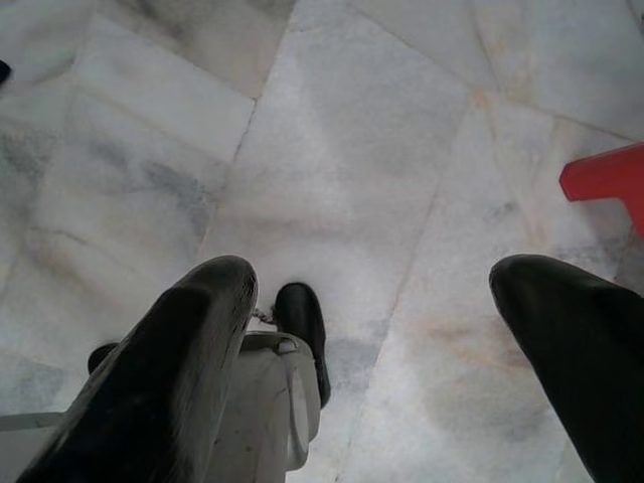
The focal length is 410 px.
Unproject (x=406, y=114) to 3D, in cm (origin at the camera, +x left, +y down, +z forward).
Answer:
(-13.4, -19.7, 64.4)

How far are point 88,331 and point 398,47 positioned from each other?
66.9 centimetres

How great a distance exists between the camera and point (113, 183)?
642 mm

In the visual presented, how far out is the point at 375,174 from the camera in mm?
641

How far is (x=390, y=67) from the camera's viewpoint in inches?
25.41

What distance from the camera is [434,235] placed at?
639 mm

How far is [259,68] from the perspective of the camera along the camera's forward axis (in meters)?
0.645

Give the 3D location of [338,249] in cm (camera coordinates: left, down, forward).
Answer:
(-2.6, 1.7, 63.8)

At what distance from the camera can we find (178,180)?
2.105 ft

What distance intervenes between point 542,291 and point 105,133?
0.708m

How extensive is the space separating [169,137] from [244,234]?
0.645 ft

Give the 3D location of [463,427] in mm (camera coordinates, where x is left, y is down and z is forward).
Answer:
(-223, 298, 635)

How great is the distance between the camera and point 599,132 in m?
0.647

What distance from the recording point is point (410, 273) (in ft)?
2.091

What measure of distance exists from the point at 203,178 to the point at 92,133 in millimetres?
196

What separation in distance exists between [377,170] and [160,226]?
355 millimetres

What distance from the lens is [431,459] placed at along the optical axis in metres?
0.634

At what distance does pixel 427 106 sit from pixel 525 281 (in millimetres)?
610
